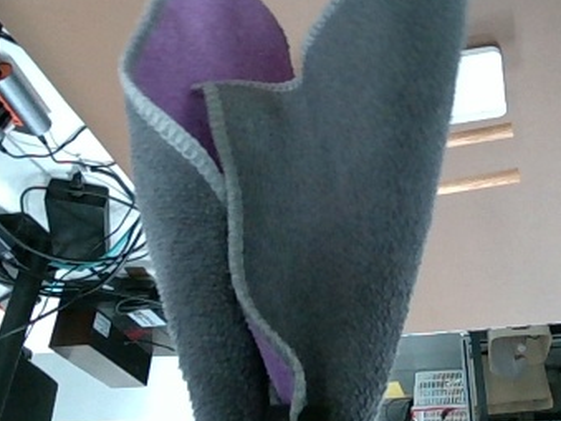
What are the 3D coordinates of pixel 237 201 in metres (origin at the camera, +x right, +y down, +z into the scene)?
(-0.011, -0.002, 0.164)

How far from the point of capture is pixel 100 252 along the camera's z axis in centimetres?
100.6

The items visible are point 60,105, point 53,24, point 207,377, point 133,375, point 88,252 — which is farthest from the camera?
point 133,375

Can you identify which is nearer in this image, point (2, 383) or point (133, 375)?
point (2, 383)

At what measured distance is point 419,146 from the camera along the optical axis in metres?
0.164

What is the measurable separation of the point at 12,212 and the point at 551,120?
769 mm

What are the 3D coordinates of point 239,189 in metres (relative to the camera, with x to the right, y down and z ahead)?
(-0.010, -0.005, 0.165)

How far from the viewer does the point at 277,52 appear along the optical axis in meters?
0.194

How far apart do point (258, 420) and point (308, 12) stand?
20.77 inches

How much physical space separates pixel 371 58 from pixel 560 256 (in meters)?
0.913

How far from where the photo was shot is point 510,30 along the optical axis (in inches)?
24.52

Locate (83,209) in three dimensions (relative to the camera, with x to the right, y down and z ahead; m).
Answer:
(-0.279, -0.002, 0.942)

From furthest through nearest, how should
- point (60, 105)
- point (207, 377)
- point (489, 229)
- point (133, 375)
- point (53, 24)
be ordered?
point (133, 375)
point (489, 229)
point (60, 105)
point (53, 24)
point (207, 377)

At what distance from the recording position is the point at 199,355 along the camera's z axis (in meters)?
0.163

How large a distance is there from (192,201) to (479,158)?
683 millimetres

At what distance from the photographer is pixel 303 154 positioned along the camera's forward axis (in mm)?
171

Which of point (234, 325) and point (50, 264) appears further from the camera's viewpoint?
point (50, 264)

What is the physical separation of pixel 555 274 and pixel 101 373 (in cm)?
83.5

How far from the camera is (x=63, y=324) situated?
1145 millimetres

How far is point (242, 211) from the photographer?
164 millimetres

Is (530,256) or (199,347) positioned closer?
(199,347)

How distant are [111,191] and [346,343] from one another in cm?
81.1

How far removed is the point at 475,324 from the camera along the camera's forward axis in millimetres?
1205
